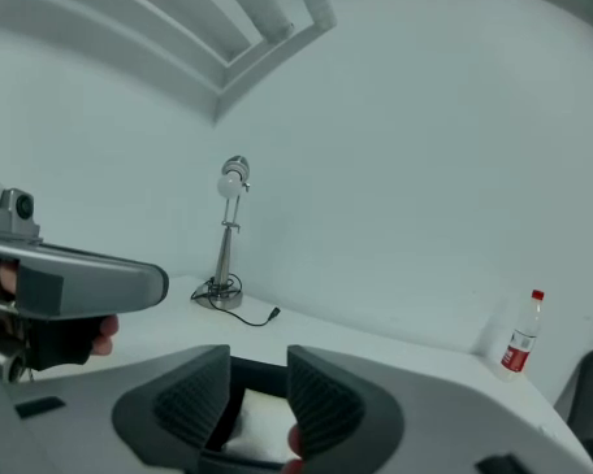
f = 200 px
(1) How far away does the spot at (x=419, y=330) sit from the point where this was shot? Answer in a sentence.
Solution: The photo places the spot at (x=419, y=330) at a depth of 49.8 centimetres.
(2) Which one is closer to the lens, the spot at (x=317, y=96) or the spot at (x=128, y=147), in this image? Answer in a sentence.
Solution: When the spot at (x=317, y=96) and the spot at (x=128, y=147) are compared by distance to the camera, the closer is the spot at (x=128, y=147).
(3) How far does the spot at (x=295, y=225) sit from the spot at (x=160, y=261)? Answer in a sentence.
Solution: The direct distance between the spot at (x=160, y=261) and the spot at (x=295, y=225) works out to 50.9 centimetres.
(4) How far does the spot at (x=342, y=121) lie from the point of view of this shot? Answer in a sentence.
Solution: The estimated depth of the spot at (x=342, y=121) from the camera is 58.1 centimetres.
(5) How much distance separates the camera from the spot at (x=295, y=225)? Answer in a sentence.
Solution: The range from the camera to the spot at (x=295, y=225) is 62.9 centimetres.
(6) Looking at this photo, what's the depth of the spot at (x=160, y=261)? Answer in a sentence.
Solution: The camera is separated from the spot at (x=160, y=261) by 60.5 centimetres.
